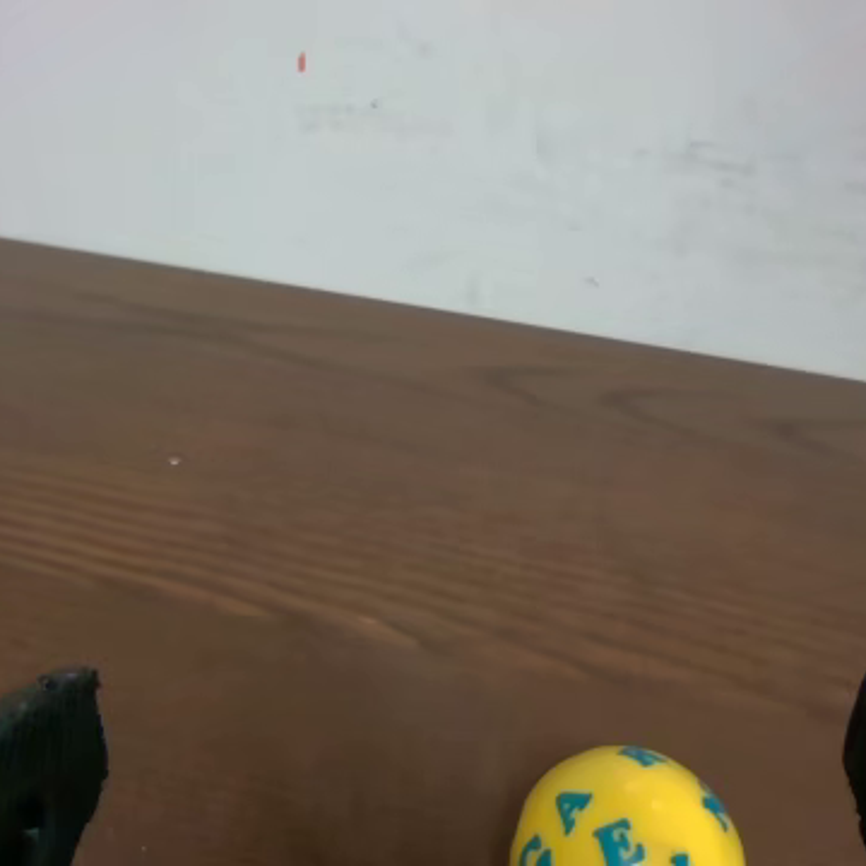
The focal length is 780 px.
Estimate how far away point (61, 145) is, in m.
0.59
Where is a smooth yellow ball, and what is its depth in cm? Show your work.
Location: (621, 809)
Edge pixels: (525, 805), (720, 805)
Size in pixels = 720 - 525 = 195 px
Physical size ≈ 5.3 cm
Distance from the camera = focal length * physical size / size in pixels = 780 * 5.3 / 195 = 21.2 cm
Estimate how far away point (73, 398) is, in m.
0.45
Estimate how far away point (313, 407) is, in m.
0.47
